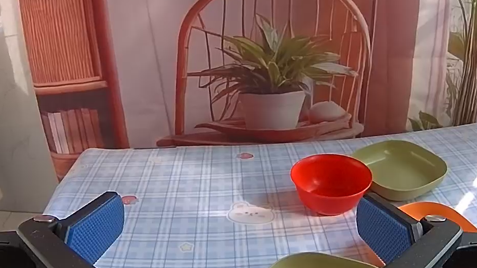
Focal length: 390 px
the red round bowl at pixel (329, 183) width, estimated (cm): 11.2
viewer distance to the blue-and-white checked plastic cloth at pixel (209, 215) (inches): 21.4
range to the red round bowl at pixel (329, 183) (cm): 56.9
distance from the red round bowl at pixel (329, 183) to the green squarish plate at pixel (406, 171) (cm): 15.1
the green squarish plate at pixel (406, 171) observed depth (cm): 60.4
